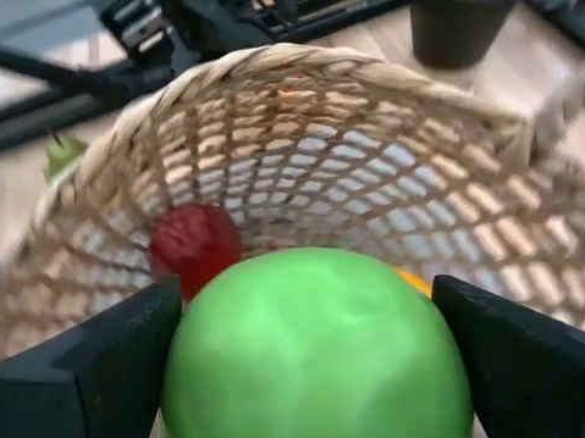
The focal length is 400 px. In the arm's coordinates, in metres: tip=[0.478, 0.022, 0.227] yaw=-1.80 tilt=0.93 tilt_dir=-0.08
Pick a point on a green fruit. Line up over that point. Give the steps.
Green fruit: pixel (315, 358)
Going straight down, the gripper lands at: (314, 289)
Error right in the picture ~ 0.002 m
Error up in the picture ~ -0.025 m
Picture right, in the arm's axes = (cos(yaw), sin(yaw)) = (cos(-1.80), sin(-1.80)) = (-0.227, -0.974)
Picture up, in the arm's axes = (-sin(yaw), cos(yaw)) = (0.974, -0.227)
Move = error right * picture right + error up * picture up = 0.002 * (-0.227, -0.974) + (-0.025) * (0.974, -0.227) = (-0.025, 0.004) m
Goal = tip + move = (0.478, 0.022) + (-0.025, 0.004) = (0.453, 0.026) m
Length of the move = sqrt((-0.025)**2 + 0.004**2) = 0.025 m
Lined up to begin with (within 0.02 m)? 0.025 >= 0.02, so no
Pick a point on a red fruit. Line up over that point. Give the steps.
Red fruit: pixel (196, 248)
Going straight down, the gripper lands at: (314, 289)
Error right in the picture ~ -0.097 m
Error up in the picture ~ 0.092 m
Picture right, in the arm's axes = (cos(yaw), sin(yaw)) = (cos(-1.80), sin(-1.80)) = (-0.227, -0.974)
Picture up, in the arm's axes = (-sin(yaw), cos(yaw)) = (0.974, -0.227)
Move = error right * picture right + error up * picture up = -0.097 * (-0.227, -0.974) + 0.092 * (0.974, -0.227) = (0.112, 0.074) m
Goal = tip + move = (0.478, 0.022) + (0.112, 0.074) = (0.590, 0.096) m
Length of the move = sqrt(0.112**2 + 0.074**2) = 0.134 m
Lined up to begin with (within 0.02 m)? 0.134 >= 0.02, so no
